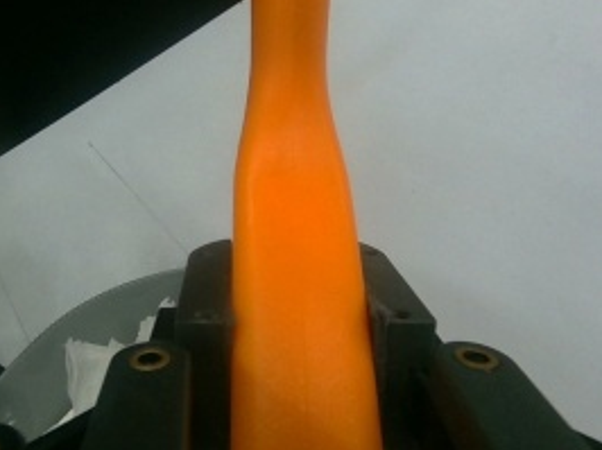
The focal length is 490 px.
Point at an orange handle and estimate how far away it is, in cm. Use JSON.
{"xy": [304, 446], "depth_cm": 7.0}
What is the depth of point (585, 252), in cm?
19.7
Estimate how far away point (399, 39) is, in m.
0.310
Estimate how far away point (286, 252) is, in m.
0.086
